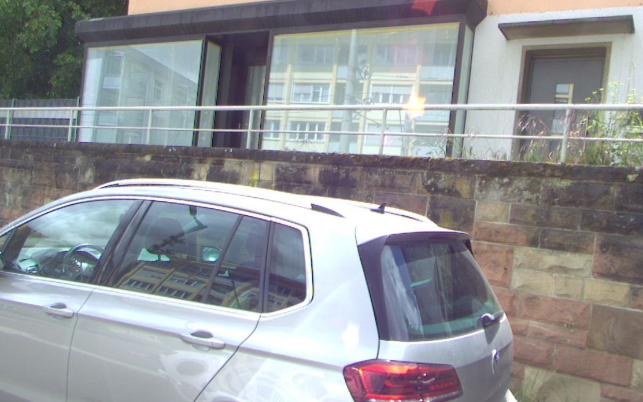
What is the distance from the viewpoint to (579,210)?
3933 millimetres

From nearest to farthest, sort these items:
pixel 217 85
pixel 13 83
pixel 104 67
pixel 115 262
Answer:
pixel 115 262 < pixel 217 85 < pixel 104 67 < pixel 13 83

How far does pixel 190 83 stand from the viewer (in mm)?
11063

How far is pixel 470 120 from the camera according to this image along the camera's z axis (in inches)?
336

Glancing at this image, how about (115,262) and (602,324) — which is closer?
(115,262)

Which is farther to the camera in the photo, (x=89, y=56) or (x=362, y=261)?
(x=89, y=56)

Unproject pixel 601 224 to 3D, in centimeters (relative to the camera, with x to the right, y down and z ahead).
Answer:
(193, 15, 381)

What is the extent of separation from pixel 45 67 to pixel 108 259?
547 inches

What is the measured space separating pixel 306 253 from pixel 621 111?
2.90 meters

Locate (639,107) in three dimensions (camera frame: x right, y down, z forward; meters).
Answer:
(2.22, -0.63, 3.88)

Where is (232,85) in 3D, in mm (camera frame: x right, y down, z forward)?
(-1672, -2083, 11111)

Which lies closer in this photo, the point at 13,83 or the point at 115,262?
the point at 115,262

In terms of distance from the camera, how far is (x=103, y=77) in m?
12.3

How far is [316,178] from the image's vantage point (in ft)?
17.4

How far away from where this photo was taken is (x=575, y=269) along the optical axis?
391cm

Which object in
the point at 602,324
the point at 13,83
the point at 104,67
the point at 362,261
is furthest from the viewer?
the point at 13,83

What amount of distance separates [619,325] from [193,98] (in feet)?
29.8

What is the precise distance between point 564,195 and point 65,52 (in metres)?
13.7

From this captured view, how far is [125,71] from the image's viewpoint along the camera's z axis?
12.2 m

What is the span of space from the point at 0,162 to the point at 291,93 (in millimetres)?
4546

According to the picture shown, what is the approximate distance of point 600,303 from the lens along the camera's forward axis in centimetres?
381

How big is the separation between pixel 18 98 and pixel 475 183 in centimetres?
1394

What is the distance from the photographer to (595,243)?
3.84m
